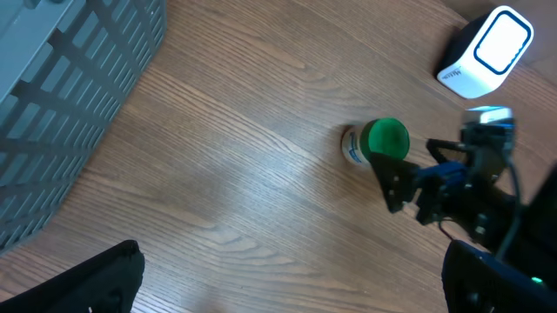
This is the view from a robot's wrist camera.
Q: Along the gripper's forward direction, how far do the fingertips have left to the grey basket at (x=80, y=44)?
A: 136 millimeters along the approach axis.
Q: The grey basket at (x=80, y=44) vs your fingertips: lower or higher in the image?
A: In the image, the grey basket at (x=80, y=44) appears higher than the fingertips.
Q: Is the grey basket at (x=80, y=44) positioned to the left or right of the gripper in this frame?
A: Left, that's it.
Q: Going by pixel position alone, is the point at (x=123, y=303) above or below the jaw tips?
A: The point at (x=123, y=303) appears below the jaw tips in the shot.
